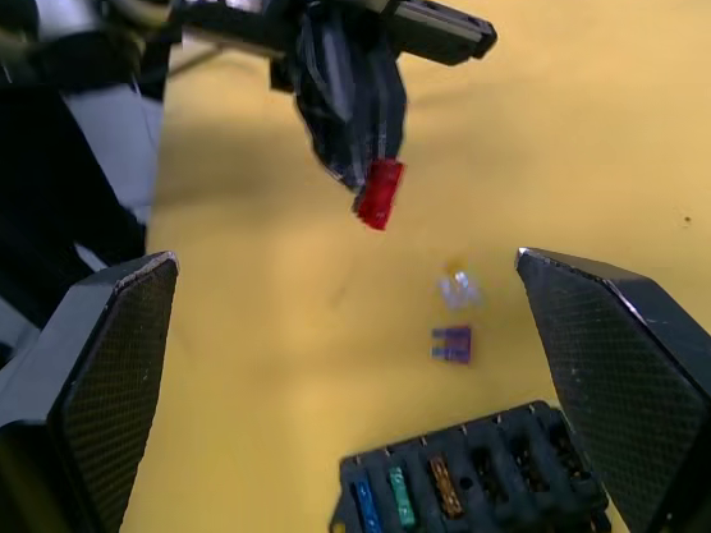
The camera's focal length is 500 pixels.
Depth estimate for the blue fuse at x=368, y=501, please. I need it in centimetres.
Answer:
18.6 cm from the camera.
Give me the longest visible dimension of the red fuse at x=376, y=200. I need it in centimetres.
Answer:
I make the red fuse at x=376, y=200 about 1.9 cm.
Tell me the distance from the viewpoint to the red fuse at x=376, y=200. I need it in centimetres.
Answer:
13.6 cm.
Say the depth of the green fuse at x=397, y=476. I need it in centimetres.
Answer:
Estimated at 18.8 cm.
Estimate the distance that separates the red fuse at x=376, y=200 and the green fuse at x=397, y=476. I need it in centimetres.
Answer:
Somewhere around 11.5 cm.
